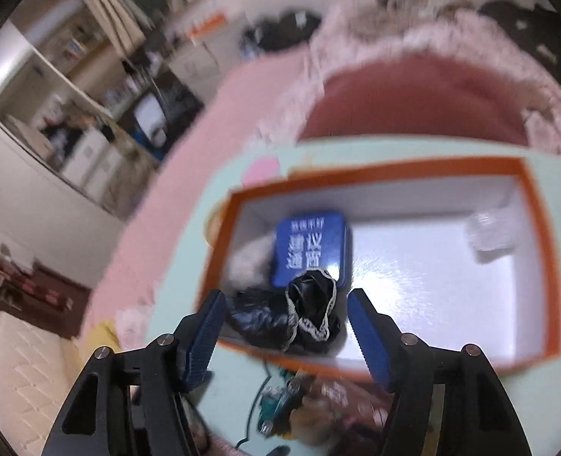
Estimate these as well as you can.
| blue tin position in the image | (309, 247) |
| distance the point at (465, 250) to the point at (236, 60) | 138 cm |
